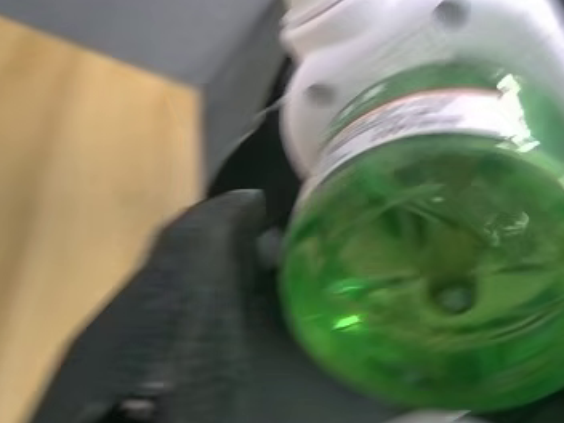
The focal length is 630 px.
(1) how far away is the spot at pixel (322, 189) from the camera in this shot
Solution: I'd say 8 centimetres.
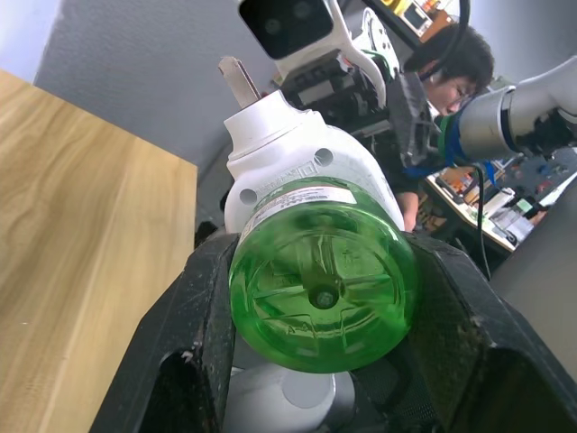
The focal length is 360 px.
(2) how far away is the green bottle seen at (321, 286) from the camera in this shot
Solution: I'd say 8 centimetres.
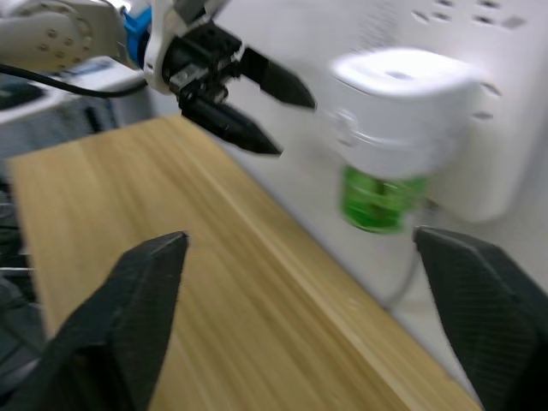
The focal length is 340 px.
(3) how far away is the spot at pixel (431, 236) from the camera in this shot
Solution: I'd say 10 centimetres.
